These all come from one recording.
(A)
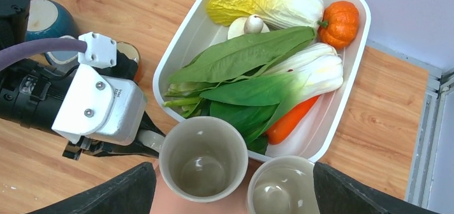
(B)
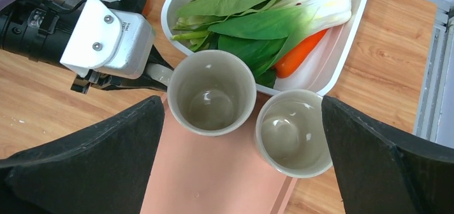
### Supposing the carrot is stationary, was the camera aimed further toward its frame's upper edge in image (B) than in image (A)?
No.

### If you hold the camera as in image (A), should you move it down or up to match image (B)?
Down.

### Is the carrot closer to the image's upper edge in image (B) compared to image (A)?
Yes.

